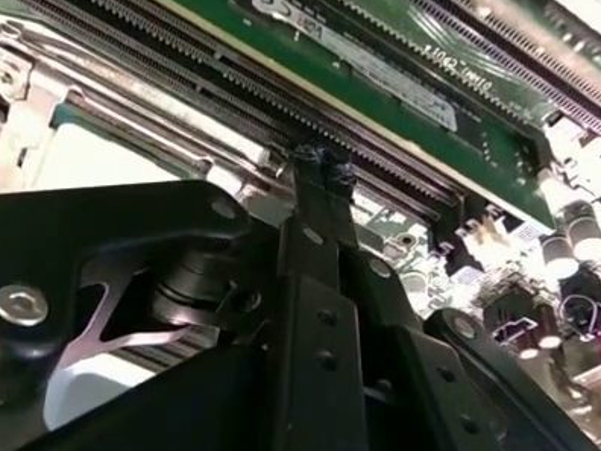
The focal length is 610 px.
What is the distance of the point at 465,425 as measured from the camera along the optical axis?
8.4cm

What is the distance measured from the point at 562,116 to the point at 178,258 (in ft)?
0.305

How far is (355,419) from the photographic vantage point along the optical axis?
7.4cm

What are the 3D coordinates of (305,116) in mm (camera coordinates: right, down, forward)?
(1, -26, 143)

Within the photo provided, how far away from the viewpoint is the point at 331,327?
90mm

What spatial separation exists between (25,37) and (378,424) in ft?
0.381

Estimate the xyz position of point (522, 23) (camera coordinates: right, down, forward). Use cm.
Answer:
(1.9, -1.8, 5.4)

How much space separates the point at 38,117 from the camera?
147 millimetres

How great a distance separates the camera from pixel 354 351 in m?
0.087

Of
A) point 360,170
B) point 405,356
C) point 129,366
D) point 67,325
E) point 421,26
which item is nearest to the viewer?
point 67,325

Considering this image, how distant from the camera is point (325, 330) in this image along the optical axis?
88mm

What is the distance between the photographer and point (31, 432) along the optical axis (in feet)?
0.225

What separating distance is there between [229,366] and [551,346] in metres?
0.133

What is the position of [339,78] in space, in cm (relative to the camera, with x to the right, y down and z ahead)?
(0.7, -2.7, 11.0)

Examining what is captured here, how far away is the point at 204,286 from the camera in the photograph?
0.108 m

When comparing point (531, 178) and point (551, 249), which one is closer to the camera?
point (531, 178)

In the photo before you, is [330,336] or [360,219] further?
[360,219]

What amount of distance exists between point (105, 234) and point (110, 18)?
0.064 m

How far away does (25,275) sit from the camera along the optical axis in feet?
0.247

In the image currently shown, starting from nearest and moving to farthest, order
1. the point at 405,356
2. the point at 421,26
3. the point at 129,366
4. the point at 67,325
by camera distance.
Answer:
the point at 67,325 → the point at 405,356 → the point at 421,26 → the point at 129,366

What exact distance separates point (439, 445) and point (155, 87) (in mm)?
103

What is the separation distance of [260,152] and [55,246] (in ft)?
0.259

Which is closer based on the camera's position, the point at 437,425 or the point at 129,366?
the point at 437,425
